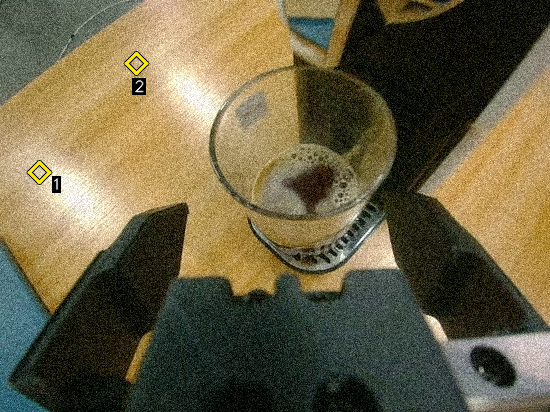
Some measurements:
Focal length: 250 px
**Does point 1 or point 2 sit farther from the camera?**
point 2

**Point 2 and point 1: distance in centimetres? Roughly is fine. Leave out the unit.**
16

